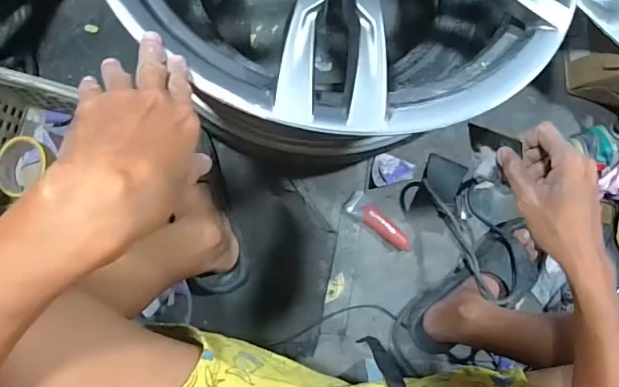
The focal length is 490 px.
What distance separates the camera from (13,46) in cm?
71.7

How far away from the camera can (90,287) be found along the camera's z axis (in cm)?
36.2

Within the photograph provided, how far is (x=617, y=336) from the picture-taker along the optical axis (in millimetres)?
339

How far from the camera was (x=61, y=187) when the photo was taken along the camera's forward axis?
206 mm

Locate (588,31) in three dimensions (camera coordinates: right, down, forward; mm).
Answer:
(468, -270, 696)

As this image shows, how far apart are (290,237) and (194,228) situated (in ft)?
0.623

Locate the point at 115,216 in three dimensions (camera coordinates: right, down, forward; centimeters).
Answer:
(-9.1, 1.1, 21.8)

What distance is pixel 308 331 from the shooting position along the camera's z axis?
0.752 m

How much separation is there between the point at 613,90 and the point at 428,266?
44.3 centimetres

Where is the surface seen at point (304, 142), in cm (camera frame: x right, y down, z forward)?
(-0.6, -6.5, 63.0)

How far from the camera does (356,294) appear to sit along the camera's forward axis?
75.9 centimetres

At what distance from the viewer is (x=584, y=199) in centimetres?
37.3

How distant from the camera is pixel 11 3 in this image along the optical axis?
2.295ft

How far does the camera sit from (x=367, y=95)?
38.2 cm
